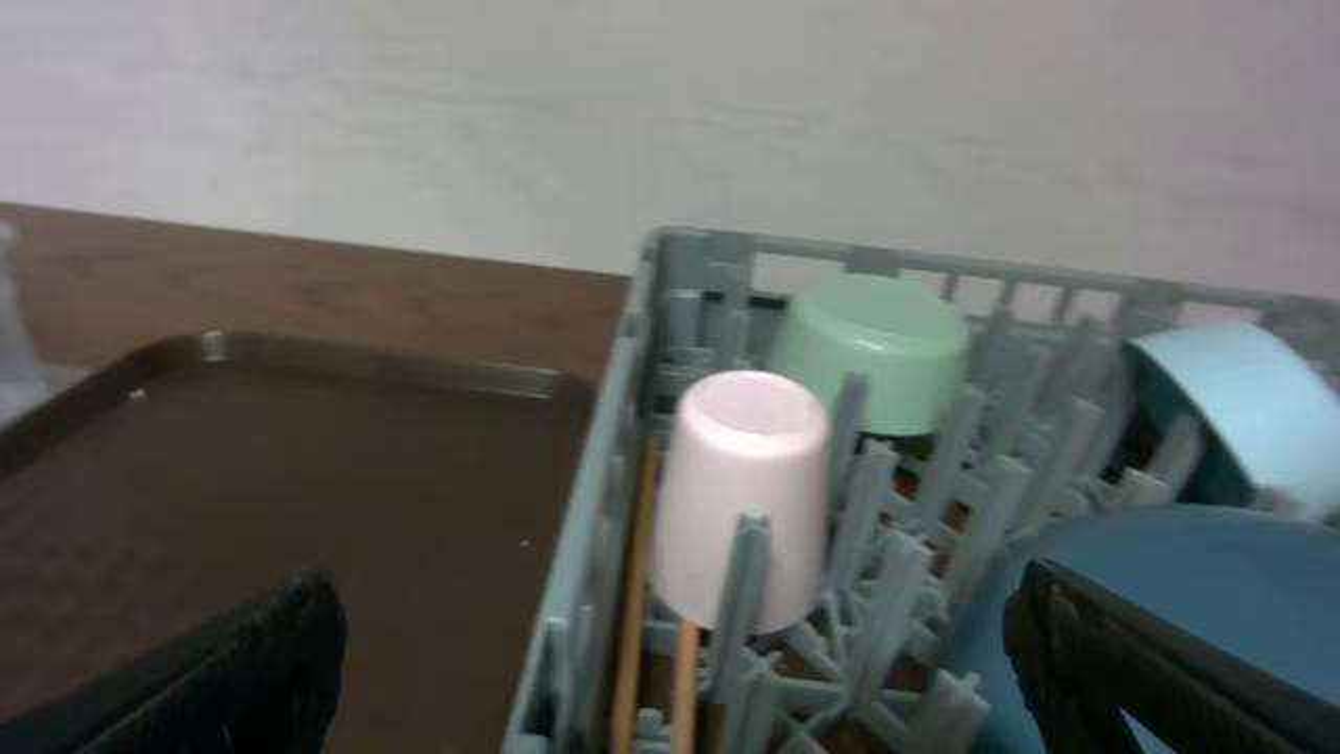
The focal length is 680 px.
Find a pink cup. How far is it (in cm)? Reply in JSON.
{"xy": [746, 463], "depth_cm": 23.7}
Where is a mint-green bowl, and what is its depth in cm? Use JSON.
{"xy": [867, 323], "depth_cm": 35.3}
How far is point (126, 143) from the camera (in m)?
0.609
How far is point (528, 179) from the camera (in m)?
0.592
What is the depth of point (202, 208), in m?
0.633
